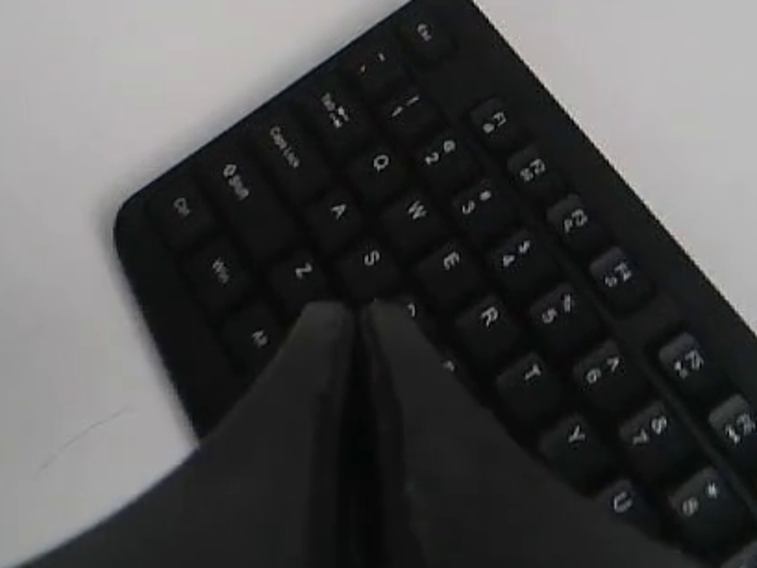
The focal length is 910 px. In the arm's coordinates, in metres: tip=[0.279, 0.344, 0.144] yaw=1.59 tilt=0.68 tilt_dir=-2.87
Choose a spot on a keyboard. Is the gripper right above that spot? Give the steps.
Keyboard: pixel (415, 174)
Spot straight below the gripper: (438, 433)
Gap right in the picture: about -0.005 m
Gap up in the picture: about 0.075 m
Picture right, in the arm's axes = (cos(yaw), sin(yaw)) = (cos(1.59), sin(1.59)) = (-0.019, 1.000)
Picture up, in the arm's axes = (-sin(yaw), cos(yaw)) = (-1.000, -0.019)
Move = gap right * picture right + gap up * picture up = -0.005 * (-0.019, 1.000) + 0.075 * (-1.000, -0.019) = (-0.075, -0.006) m
Goal = tip + move = (0.279, 0.344) + (-0.075, -0.006) = (0.204, 0.338) m
Length of the move = sqrt((-0.075)^2 + (-0.006)^2) = 0.075 m
Lined up (within 0.02 m)? 0.075 >= 0.02, so no
